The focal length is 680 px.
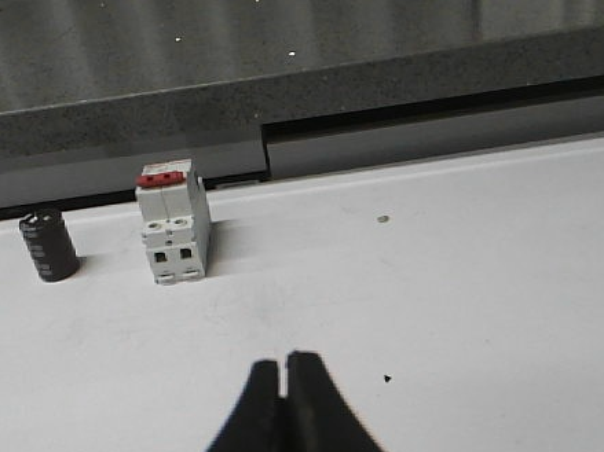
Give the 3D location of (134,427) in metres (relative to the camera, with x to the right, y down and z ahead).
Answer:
(-0.087, 0.105, 0.350)

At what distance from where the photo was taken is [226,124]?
538 millimetres

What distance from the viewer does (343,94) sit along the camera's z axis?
52.7 cm

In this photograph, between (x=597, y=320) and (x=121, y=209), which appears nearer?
(x=597, y=320)

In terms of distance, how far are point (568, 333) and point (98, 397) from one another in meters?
0.258

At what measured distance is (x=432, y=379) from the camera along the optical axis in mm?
352

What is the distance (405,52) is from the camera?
20.39 inches

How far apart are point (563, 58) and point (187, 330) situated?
1.125 feet

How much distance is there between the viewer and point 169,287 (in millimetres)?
459

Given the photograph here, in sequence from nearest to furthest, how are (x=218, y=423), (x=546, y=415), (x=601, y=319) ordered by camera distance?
(x=546, y=415) < (x=218, y=423) < (x=601, y=319)

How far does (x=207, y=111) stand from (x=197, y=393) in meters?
0.246

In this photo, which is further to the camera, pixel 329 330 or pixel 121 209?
pixel 121 209

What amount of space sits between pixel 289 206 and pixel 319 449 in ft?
1.493

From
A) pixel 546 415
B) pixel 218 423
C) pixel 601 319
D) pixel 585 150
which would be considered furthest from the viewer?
pixel 585 150

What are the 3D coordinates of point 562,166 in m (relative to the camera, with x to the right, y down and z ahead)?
(0.199, -0.045, 0.529)

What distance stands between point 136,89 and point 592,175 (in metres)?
0.353

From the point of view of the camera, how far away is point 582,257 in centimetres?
42.6

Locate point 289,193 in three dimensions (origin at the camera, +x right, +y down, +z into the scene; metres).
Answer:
(-0.010, -0.027, 0.556)

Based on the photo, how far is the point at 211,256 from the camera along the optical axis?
1.597 feet

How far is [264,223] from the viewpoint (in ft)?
1.697

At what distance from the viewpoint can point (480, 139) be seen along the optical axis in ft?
1.891

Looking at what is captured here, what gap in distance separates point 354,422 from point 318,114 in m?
0.458
